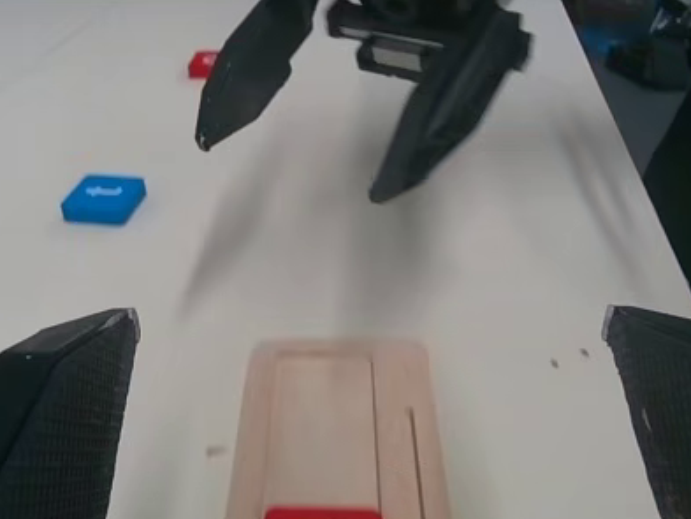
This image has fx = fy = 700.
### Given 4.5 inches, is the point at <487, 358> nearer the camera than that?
No

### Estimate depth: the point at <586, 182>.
14.6 inches or so.

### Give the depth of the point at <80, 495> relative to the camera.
The depth is 3.1 inches.

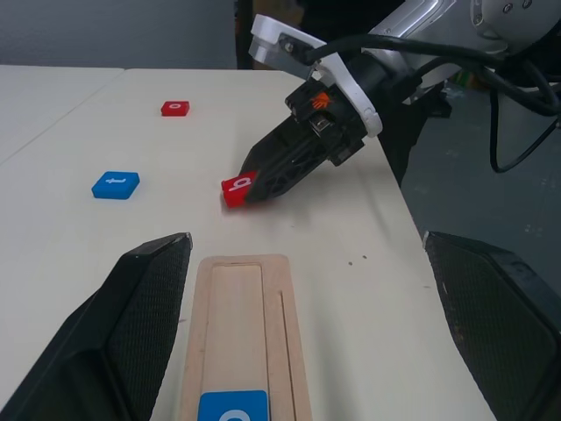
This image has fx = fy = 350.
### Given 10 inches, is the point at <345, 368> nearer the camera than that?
Yes

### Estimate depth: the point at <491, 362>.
2.9 inches or so.

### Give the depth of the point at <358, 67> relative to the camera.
The depth is 10.3 inches.

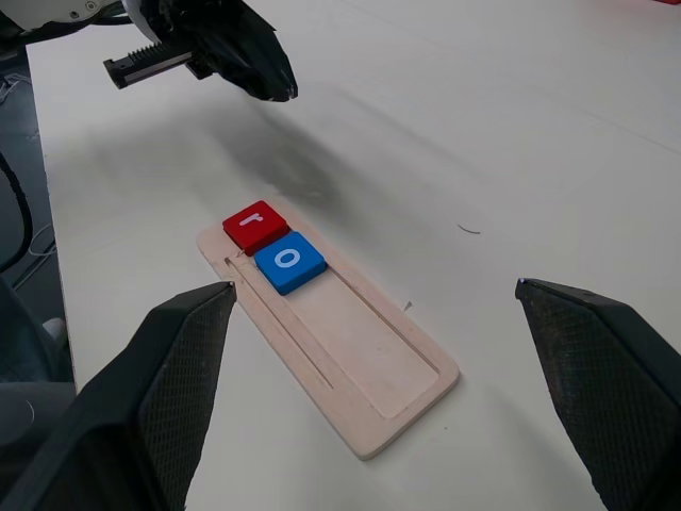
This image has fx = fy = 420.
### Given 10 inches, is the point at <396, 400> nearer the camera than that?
Yes

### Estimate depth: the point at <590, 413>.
2.9 inches or so.

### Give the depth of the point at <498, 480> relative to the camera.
The depth is 6.1 inches.

